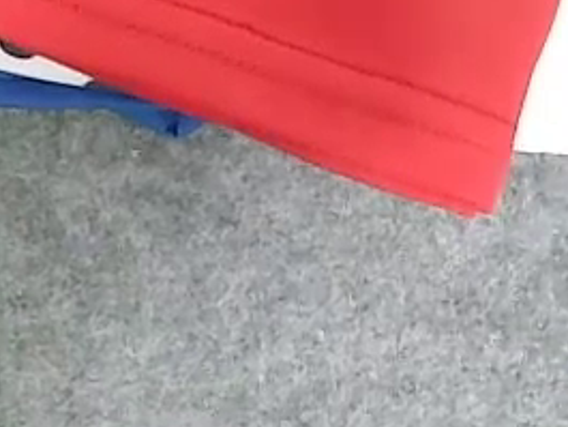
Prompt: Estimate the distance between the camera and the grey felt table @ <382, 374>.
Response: 26.6 cm

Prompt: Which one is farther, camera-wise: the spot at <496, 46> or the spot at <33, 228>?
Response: The spot at <33, 228>

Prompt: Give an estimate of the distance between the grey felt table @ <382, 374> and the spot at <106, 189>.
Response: 9.2 cm

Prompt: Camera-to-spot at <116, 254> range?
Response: 24.0 cm

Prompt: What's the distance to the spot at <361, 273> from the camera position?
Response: 26.0 cm

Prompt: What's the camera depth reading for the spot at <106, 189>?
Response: 23.7 cm

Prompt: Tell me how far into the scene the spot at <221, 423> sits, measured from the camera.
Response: 25.4 cm

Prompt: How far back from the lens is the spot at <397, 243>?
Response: 26.2 cm

